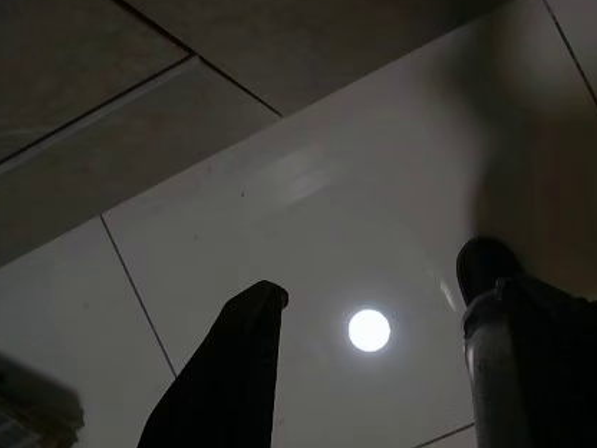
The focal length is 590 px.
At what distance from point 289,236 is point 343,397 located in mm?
201

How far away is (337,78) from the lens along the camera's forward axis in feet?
1.828

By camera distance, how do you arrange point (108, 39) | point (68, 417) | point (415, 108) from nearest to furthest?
point (108, 39)
point (415, 108)
point (68, 417)

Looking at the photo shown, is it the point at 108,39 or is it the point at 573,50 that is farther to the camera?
the point at 573,50

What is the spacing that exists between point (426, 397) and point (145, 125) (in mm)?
436

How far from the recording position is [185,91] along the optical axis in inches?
16.75

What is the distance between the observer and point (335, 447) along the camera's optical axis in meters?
0.695

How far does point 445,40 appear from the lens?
0.621 m

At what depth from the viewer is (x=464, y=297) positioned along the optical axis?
63.3cm

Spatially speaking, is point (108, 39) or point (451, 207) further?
point (451, 207)

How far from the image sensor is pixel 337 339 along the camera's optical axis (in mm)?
681

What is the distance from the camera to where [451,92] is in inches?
24.60

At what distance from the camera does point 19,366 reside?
79.0 centimetres

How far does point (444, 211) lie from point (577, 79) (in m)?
0.199

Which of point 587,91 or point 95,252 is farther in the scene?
point 95,252

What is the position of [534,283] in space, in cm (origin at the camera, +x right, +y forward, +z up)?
(4.0, 9.7, -1.0)

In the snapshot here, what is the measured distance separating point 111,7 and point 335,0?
16.2 centimetres

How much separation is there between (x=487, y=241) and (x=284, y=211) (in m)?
0.231

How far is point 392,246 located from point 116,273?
34.8 cm

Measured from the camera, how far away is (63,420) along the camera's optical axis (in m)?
0.785

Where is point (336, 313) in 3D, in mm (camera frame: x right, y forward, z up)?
(45, 678, -104)

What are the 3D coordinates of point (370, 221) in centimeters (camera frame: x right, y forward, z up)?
(8.3, 65.8, 0.3)

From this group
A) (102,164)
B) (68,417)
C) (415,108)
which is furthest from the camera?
(68,417)
